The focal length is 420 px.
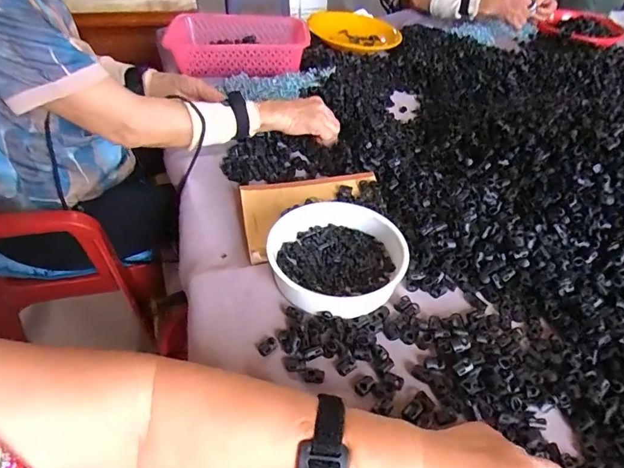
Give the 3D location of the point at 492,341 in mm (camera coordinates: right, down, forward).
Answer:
(197, 117, 461)

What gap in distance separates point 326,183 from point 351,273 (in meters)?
0.181

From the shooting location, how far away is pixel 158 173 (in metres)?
0.817

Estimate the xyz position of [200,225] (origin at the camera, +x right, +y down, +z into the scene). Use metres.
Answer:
(-0.154, -0.012, 0.584)

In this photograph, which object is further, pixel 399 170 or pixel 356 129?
pixel 356 129

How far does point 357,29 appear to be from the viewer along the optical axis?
113.8 cm

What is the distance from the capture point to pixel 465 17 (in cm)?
116.4

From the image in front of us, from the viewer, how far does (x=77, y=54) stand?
512mm

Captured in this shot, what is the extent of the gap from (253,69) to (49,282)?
576mm

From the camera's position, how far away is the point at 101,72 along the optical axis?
1.680 ft

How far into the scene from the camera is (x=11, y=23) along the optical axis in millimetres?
467

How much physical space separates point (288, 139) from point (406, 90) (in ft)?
1.100

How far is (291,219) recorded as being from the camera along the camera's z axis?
21.77 inches

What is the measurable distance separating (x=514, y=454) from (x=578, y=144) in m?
0.449

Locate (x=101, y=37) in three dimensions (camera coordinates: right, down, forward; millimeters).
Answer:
(-752, -705, 1521)

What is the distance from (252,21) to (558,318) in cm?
90.9

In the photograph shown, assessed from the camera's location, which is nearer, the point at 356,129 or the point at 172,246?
the point at 356,129

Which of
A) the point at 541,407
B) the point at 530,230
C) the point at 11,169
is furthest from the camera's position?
the point at 11,169

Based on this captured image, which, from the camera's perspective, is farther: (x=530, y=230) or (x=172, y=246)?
(x=172, y=246)

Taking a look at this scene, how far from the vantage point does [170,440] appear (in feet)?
0.976

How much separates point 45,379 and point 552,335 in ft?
1.570

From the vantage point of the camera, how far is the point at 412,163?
68.2cm

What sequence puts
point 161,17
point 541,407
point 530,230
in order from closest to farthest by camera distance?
point 541,407 → point 530,230 → point 161,17
